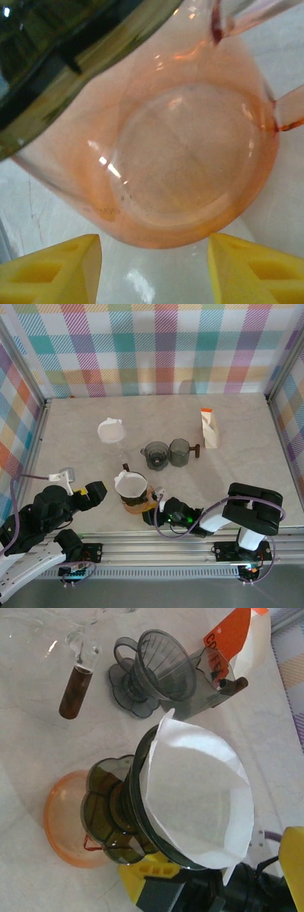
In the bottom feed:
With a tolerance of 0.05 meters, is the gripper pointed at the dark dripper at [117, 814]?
no
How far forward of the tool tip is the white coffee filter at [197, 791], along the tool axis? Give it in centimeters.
8.9 centimeters
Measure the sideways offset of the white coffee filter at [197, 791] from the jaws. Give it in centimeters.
right 4.5 centimeters
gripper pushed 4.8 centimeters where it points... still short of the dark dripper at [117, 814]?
yes
